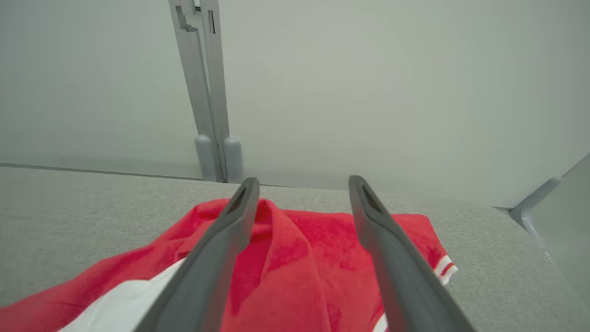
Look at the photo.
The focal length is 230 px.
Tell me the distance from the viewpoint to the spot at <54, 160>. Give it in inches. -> About 23.0 inches from the camera.
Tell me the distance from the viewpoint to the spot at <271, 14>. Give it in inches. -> About 14.8 inches from the camera.
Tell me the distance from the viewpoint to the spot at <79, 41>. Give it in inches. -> About 15.4 inches from the camera.
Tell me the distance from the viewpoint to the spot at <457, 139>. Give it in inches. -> About 21.8 inches from the camera.
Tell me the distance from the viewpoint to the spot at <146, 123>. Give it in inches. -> About 20.2 inches from the camera.
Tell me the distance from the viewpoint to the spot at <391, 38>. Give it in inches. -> About 15.8 inches from the camera.
